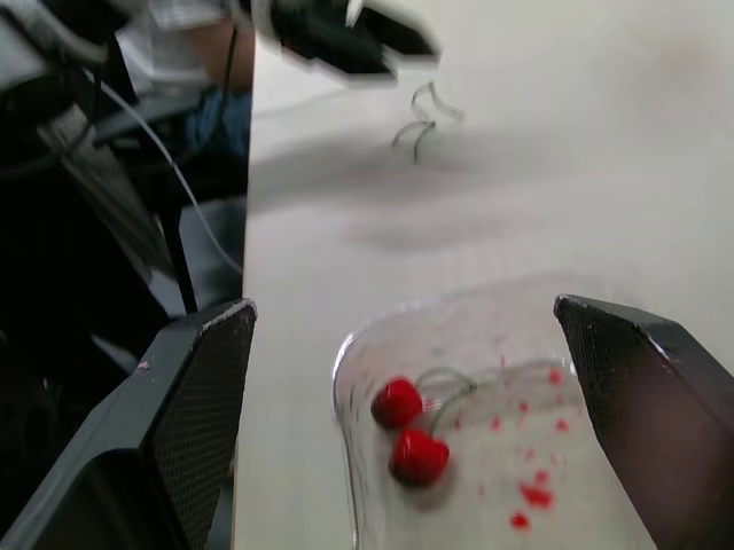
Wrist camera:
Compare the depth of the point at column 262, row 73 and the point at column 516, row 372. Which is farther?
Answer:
I'd go with the point at column 262, row 73.
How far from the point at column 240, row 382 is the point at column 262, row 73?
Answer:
roughly 51.1 cm
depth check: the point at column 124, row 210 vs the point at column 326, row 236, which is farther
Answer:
the point at column 124, row 210
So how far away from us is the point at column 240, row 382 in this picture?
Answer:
It's about 8.8 cm away.
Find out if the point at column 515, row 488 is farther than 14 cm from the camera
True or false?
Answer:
true
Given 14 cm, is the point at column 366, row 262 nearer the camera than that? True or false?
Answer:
false
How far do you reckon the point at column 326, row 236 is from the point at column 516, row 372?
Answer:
About 18.1 cm, straight-line.
